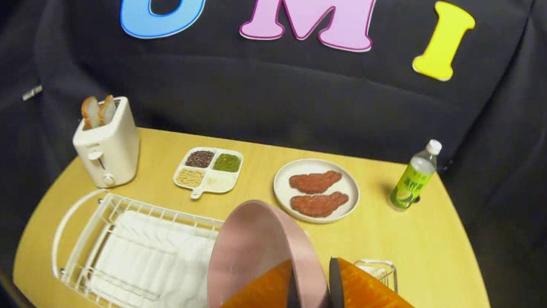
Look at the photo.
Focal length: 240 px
### Camera-to-little tray at 209,170 range?
Around 0.549 m.

### The white dish rack at 136,257 or the wooden table at 433,242: which one is farther away from the camera?
The wooden table.

### Report the depth difference of point 332,96 with respect to point 241,238.
Around 0.426 m.

### Of the two, point 448,83 and the green bottle at 414,179, which is closest to the camera?
The green bottle at 414,179.

